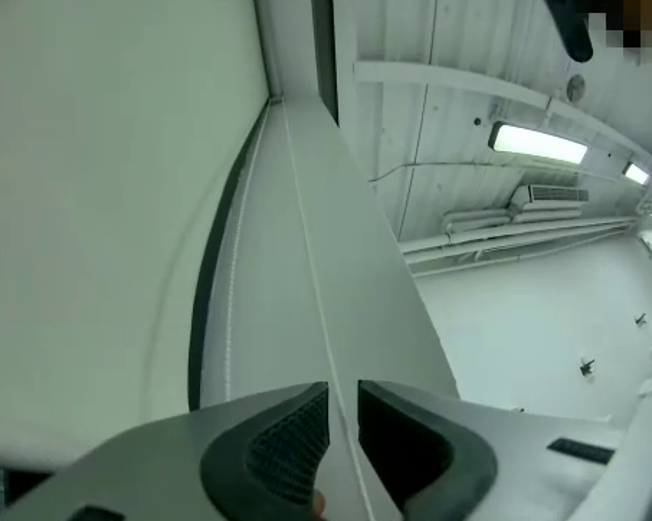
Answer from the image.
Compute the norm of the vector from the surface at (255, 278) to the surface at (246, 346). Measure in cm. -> 8.3 centimeters
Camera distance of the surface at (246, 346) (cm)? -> 20.9 centimeters
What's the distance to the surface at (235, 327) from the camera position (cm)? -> 22.4 centimeters
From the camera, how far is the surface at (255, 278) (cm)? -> 26.1 centimeters
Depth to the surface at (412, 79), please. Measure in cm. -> 92.5 centimeters
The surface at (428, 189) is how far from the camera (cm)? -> 175.1 centimeters
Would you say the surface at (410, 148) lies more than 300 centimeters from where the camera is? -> no
